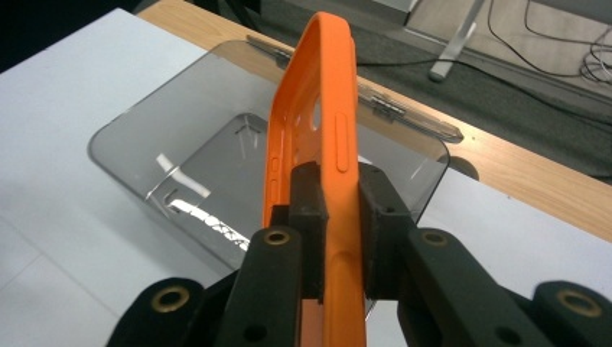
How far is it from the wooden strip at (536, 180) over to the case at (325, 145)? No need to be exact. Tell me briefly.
It's about 15 inches.
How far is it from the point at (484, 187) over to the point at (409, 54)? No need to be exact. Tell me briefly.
It's about 54 inches.
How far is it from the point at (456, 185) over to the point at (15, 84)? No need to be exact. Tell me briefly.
It's about 21 inches.
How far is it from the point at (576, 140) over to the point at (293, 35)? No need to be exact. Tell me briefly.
It's about 52 inches.
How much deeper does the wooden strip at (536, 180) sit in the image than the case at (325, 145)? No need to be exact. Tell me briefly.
The gap is 11 inches.
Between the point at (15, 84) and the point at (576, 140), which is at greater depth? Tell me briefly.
The point at (576, 140) is the more distant one.
